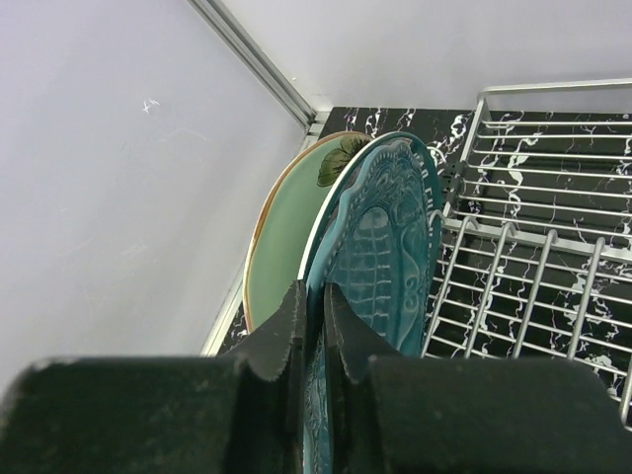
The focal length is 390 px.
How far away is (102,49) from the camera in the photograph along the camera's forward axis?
52.2 cm

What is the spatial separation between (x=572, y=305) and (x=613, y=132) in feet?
0.762

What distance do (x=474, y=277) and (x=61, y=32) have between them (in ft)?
2.026

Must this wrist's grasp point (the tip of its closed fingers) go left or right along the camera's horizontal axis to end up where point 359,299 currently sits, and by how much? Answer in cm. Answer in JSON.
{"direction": "right", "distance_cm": 2.1}

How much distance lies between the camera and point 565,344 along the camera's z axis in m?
0.432

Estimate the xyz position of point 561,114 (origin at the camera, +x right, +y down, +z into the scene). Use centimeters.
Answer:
(33.5, -17.6, 53.1)

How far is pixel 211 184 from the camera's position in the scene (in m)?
0.708

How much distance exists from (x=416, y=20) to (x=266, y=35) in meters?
0.274

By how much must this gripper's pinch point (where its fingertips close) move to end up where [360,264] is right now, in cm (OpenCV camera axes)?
(2.1, -0.9, 3.0)

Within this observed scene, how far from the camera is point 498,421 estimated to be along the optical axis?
0.100 feet

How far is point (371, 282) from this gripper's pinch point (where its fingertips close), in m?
0.047

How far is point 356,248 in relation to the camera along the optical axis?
0.571ft

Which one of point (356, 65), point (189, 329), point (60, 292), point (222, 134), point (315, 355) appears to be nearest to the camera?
point (315, 355)

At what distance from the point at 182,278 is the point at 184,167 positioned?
0.203 m

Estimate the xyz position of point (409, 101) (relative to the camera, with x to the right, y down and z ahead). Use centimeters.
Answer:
(15.3, -24.0, 66.0)

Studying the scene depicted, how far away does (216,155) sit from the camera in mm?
700

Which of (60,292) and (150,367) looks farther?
(60,292)

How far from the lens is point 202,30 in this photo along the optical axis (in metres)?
0.620

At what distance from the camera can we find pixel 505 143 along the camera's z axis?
0.560m

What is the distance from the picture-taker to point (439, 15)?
465 millimetres

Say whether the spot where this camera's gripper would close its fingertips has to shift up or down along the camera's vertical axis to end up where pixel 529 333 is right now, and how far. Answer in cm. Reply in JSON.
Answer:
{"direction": "down", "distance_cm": 9.0}

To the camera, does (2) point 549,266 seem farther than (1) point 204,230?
No

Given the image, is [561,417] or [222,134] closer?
[561,417]

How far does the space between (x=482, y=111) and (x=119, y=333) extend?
0.668 m

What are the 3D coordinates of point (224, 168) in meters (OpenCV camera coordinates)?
(-0.177, -0.136, 0.720)

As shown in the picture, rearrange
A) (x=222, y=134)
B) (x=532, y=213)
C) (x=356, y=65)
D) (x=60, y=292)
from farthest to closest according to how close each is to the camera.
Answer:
(x=222, y=134) → (x=356, y=65) → (x=60, y=292) → (x=532, y=213)

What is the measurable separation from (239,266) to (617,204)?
2.086ft
